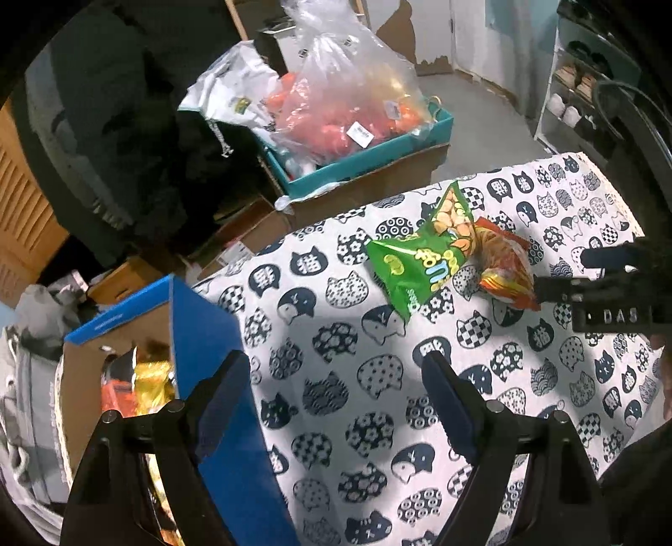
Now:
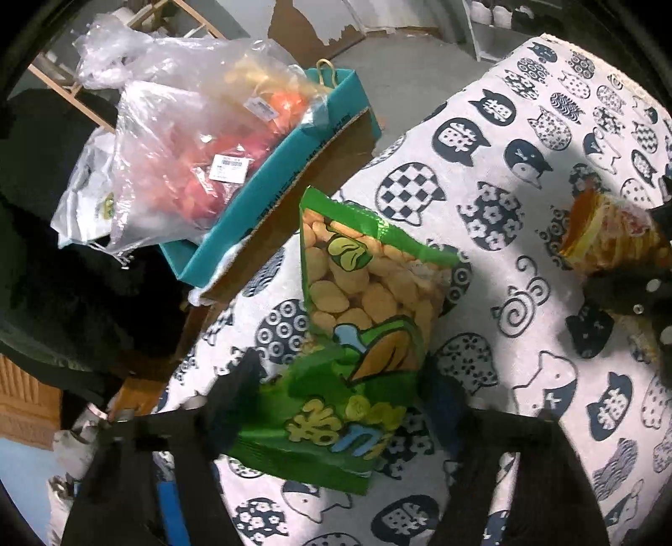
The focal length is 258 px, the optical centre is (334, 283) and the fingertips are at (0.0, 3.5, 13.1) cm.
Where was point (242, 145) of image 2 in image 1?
[373, 125]
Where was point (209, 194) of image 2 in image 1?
[342, 142]
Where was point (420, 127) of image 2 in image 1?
[484, 174]
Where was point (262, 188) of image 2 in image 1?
[370, 157]
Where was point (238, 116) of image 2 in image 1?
[378, 105]
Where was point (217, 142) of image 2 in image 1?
[360, 114]
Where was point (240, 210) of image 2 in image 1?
[351, 163]
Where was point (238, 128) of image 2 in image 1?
[375, 113]
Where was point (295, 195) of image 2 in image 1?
[384, 173]
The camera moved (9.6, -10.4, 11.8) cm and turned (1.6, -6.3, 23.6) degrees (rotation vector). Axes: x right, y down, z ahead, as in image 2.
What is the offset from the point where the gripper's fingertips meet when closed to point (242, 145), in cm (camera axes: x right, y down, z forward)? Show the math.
Same point in image 1: (373, 125)
Lens distortion: too large to triangulate
Depth ≈ 24.3 cm
Right of the camera ≈ -10.1 cm
Down from the camera ≈ -15.3 cm
Offset = (right, down, depth) - fingertips = (-10.1, -15.3, 24.3) - (0.0, 3.5, 13.1) = (-10.1, -18.8, 11.2) cm
Between the fingers? no
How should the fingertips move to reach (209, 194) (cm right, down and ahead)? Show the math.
Same point in image 1: (342, 142)
Lens distortion: too large to triangulate
Depth ≈ 23.7 cm
Right of the camera ≈ -13.1 cm
Down from the camera ≈ -9.3 cm
Offset = (right, down, depth) - fingertips = (-13.1, -9.3, 23.7) - (0.0, 3.5, 13.1) = (-13.1, -12.8, 10.6) cm
Between the fingers? no
